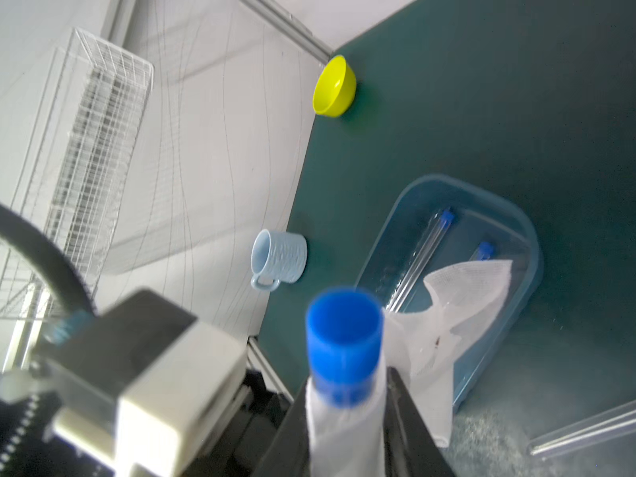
Tell me the distance between the tray at (409, 231) and the point at (454, 101). I need it in millimetres. Answer in a sentence.
=> The distance from the tray at (409, 231) to the point at (454, 101) is 188 mm.
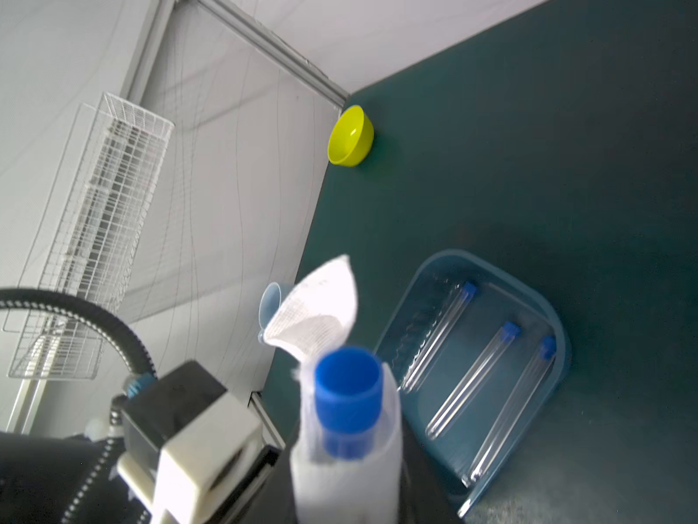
Tell me the distance between the point at (682, 208) and the point at (594, 112). I need it in millimetres. Answer in a sentence.
=> The distance from the point at (682, 208) to the point at (594, 112) is 124 mm.
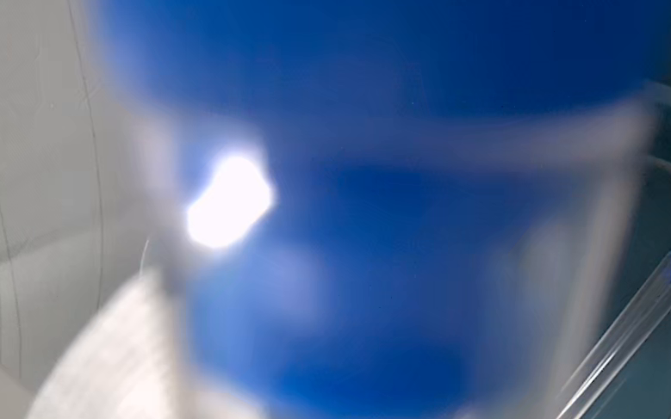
Tell me the distance between the point at (69, 215) and the point at (51, 249). I need it in millimetres. Answer in a sentence.
=> The distance from the point at (69, 215) to the point at (51, 249) is 37 mm.
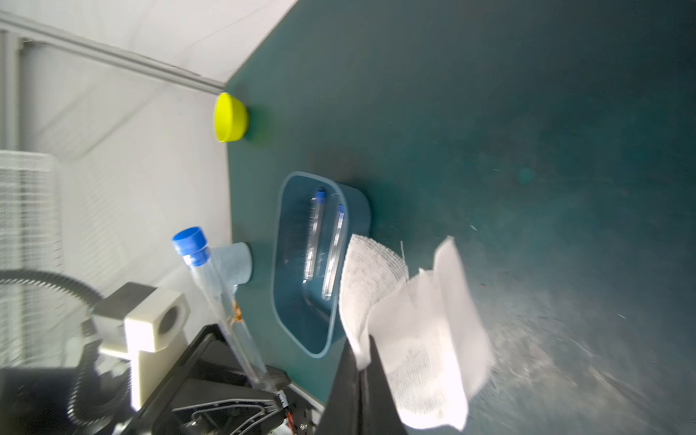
Tell me the distance between the blue tray at (357, 214) and the point at (71, 363). I need it in millimetres. Answer in a sentence.
=> The distance from the blue tray at (357, 214) to the point at (71, 363) is 281 mm.
